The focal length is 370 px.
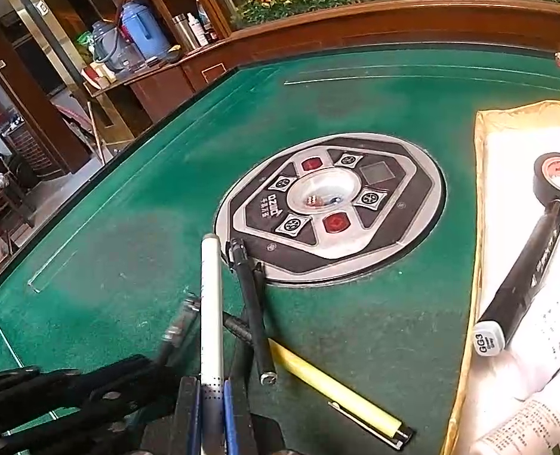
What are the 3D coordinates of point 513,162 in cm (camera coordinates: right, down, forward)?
(18.0, -5.7, 23.9)

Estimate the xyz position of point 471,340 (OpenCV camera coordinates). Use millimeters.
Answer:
(77, 40, 126)

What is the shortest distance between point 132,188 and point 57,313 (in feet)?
0.667

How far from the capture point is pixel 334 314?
0.206 m

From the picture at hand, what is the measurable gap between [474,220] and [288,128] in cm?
25.3

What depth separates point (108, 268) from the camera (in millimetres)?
327

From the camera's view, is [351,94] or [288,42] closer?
[351,94]

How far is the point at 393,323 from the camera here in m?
0.189

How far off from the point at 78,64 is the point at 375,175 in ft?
7.455

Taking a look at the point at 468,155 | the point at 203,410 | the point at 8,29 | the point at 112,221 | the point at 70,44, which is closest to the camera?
the point at 203,410

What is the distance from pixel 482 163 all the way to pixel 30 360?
0.403 metres

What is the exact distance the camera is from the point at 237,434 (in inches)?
3.27

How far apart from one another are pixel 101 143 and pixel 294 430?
8.663 feet

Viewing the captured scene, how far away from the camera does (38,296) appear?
0.340 meters

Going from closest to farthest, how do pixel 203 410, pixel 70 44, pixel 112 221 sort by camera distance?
pixel 203 410 → pixel 112 221 → pixel 70 44

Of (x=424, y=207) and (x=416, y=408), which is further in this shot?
(x=424, y=207)

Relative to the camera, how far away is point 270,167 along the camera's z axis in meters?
0.363

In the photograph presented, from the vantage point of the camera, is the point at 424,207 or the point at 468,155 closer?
the point at 424,207

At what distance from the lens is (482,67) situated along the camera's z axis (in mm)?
410

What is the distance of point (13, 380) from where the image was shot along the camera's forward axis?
14.1 cm

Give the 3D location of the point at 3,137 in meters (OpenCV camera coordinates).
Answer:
(-3.173, -1.245, 3.384)

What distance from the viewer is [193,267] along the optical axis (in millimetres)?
282

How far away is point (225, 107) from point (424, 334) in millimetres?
491
